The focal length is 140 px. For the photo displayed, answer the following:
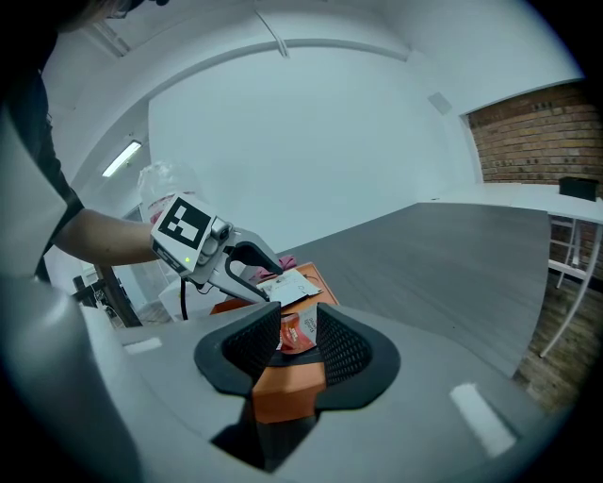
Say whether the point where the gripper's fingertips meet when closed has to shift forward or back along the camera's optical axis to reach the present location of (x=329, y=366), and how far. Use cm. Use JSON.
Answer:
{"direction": "back", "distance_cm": 2.4}

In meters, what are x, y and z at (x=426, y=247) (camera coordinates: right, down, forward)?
(0.343, 0.032, 0.320)

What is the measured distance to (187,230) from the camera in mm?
143

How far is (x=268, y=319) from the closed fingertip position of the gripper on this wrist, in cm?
2.3

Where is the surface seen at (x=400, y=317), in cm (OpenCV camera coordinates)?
(15.4, 12.7, 17.9)

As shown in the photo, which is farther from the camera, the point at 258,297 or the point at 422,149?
the point at 422,149

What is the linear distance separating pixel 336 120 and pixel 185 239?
86.3cm

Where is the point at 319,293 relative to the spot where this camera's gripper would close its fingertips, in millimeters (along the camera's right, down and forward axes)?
(34, 36, 103)

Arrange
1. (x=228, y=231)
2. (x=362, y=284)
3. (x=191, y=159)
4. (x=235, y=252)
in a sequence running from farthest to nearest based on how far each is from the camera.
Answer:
(x=191, y=159), (x=362, y=284), (x=235, y=252), (x=228, y=231)

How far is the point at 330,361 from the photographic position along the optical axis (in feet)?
0.270

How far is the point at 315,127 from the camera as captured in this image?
0.633 metres

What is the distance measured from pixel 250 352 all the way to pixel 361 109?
105.0cm

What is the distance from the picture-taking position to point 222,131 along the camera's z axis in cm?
58.2

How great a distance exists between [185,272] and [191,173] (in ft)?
1.692

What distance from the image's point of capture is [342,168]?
68.9 centimetres

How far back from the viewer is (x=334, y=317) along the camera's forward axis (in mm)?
86

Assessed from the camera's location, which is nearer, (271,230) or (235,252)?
(235,252)

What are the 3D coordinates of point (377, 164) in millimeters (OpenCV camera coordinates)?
(424, -403, 703)

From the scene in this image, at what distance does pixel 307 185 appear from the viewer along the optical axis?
2.255 feet

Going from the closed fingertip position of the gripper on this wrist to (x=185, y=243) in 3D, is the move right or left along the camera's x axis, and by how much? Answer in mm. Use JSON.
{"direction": "left", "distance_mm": 127}

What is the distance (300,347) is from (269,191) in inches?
25.88

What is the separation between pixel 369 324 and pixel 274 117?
86.4 cm

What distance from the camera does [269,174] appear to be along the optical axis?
0.656 metres

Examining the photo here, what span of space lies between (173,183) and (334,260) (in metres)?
0.619

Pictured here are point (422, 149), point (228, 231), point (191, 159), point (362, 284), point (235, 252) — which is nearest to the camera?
point (228, 231)

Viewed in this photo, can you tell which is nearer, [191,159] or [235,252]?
[235,252]

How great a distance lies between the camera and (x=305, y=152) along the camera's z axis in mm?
655
